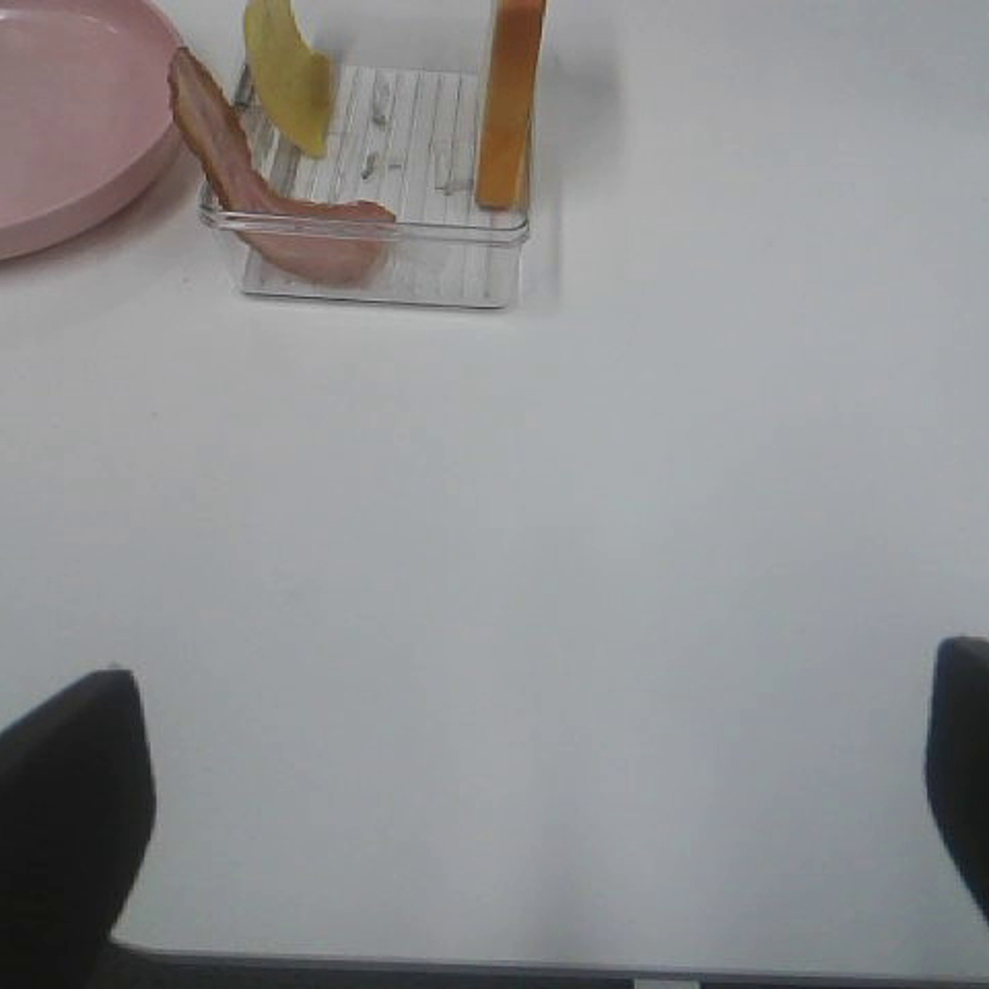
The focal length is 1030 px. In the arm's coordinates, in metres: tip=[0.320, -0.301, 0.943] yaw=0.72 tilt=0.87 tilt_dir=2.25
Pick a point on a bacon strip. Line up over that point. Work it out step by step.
Bacon strip: pixel (207, 122)
Going straight down, the gripper lands at: (470, 910)
Offset right in the image ≈ -0.111 m
Offset up in the image ≈ 0.284 m
Image right, in the arm's axes = (cos(yaw), sin(yaw)) = (cos(0.72), sin(0.72)) = (0.752, 0.659)
Image up, in the arm's axes = (-sin(yaw), cos(yaw)) = (-0.659, 0.752)
Move = offset right * image right + offset up * image up = -0.111 * (0.752, 0.659) + 0.284 * (-0.659, 0.752) = (-0.271, 0.140) m
Target = tip + move = (0.320, -0.301) + (-0.271, 0.140) = (0.049, -0.161) m
Length of the move = sqrt((-0.271)^2 + 0.140^2) = 0.305 m
Lined up to begin with (within 0.02 m)? 0.305 >= 0.02, so no
